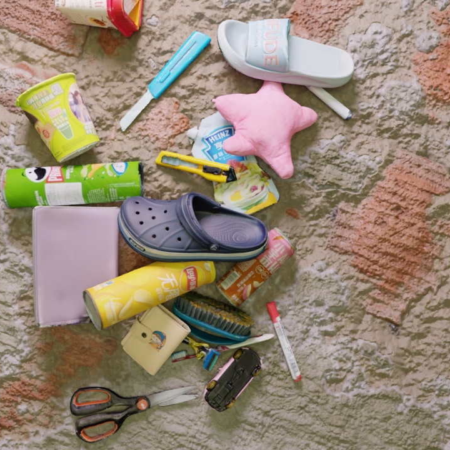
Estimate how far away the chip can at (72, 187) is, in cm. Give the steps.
Edge pixels: (2, 188), (143, 180)
Physical span parallel to the image plane ≈ 24.2 cm
Span in pixels = sqrt((143 - 2)^2 + (188 - 180)^2) = 141 px
Focal length ≈ 570 px
Distance = focal length * physical span / span in pixels = 570 * 24.2 / 141 = 97.8 cm
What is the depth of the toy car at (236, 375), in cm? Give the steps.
Edge pixels: (254, 351), (210, 406)
Physical span parallel to the image plane ≈ 12.4 cm
Span in pixels = sqrt((254 - 210)^2 + (406 - 351)^2) = 70 px
Distance = focal length * physical span / span in pixels = 570 * 12.4 / 70 = 101.0 cm
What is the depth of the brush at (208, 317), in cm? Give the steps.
Edge pixels: (173, 303), (251, 332)
Physical span parallel to the image plane ≈ 14.3 cm
Span in pixels = sqrt((251 - 173)^2 + (332 - 303)^2) = 83 px
Distance = focal length * physical span / span in pixels = 570 * 14.3 / 83 = 98.2 cm
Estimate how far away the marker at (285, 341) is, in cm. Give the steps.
Edge pixels: (269, 302), (298, 381)
Physical span parallel to the image plane ≈ 14.8 cm
Span in pixels = sqrt((298 - 269)^2 + (381 - 302)^2) = 84 px
Distance = focal length * physical span / span in pixels = 570 * 14.8 / 84 = 100.4 cm
